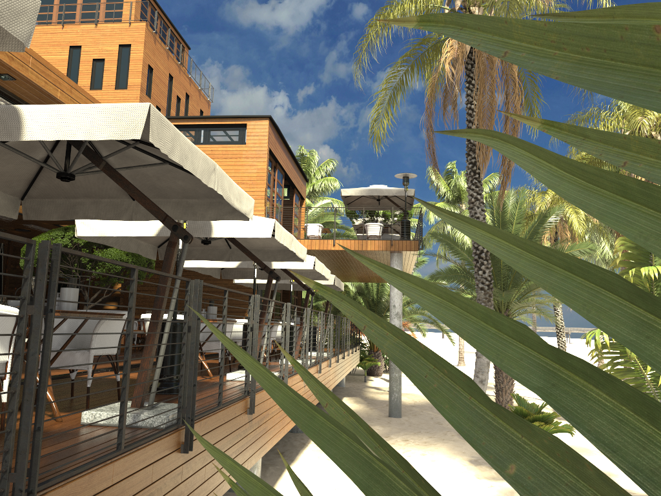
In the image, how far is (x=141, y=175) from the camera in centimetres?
520

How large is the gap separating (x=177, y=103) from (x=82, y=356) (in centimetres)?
2963

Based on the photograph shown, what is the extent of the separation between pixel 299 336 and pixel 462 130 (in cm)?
1068

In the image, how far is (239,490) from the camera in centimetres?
32

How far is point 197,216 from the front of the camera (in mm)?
5513

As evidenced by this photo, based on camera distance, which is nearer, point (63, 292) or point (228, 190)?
point (63, 292)

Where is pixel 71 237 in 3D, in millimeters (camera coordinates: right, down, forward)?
(-5482, 20, 12106)

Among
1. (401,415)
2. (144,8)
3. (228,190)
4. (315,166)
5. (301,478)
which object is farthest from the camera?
(315,166)

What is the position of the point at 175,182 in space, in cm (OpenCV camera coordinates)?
(-143, -50, 526)

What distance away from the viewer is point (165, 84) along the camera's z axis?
30.3 meters

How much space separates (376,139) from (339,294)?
16.7 meters

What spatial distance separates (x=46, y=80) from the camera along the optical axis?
5.83 metres

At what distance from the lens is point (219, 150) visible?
17.7 m

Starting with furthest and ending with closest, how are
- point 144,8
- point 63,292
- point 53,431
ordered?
point 144,8 → point 63,292 → point 53,431

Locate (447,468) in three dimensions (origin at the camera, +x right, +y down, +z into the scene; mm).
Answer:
(2094, 4158, 10285)

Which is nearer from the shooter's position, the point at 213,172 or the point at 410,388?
the point at 213,172

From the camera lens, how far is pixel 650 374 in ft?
22.0

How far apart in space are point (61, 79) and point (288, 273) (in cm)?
581

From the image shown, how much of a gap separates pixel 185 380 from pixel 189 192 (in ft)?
6.78

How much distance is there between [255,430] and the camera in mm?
5839

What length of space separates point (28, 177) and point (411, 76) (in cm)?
1267

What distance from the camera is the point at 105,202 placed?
5633 millimetres
